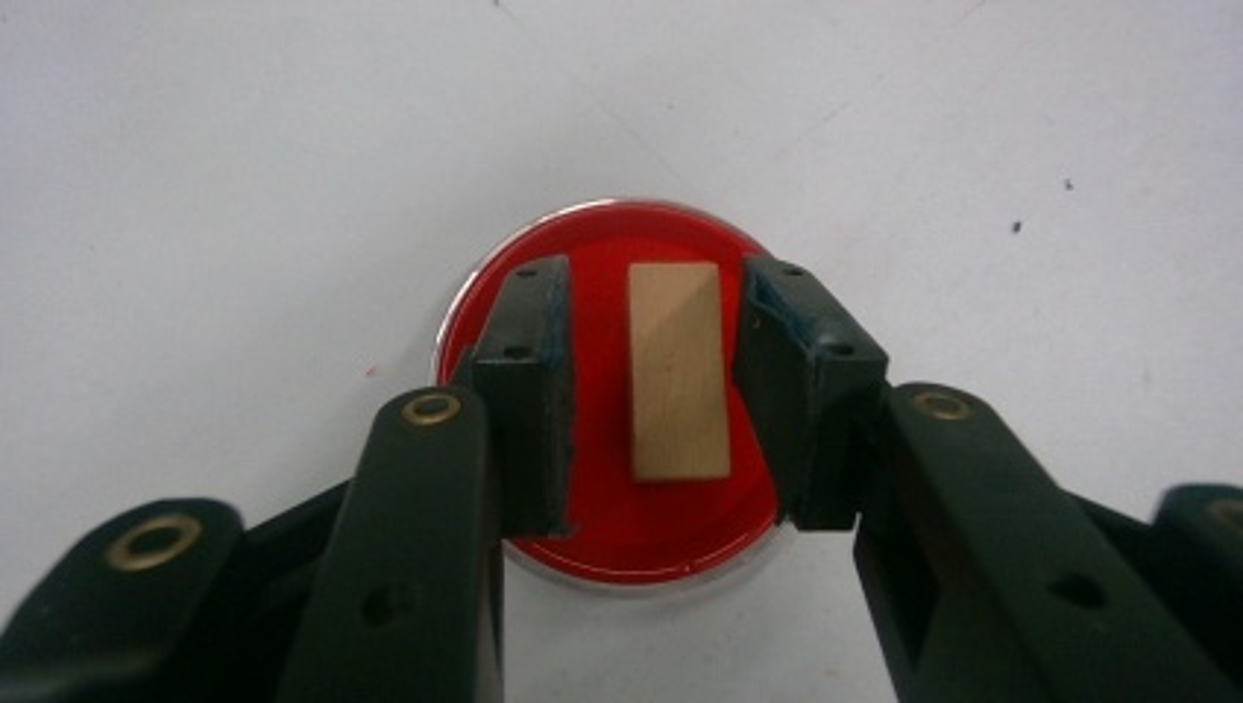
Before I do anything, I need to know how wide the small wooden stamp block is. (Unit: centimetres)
about 1.4cm
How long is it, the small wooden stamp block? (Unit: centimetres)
about 3.4cm
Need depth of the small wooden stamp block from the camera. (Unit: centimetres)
about 10.0cm
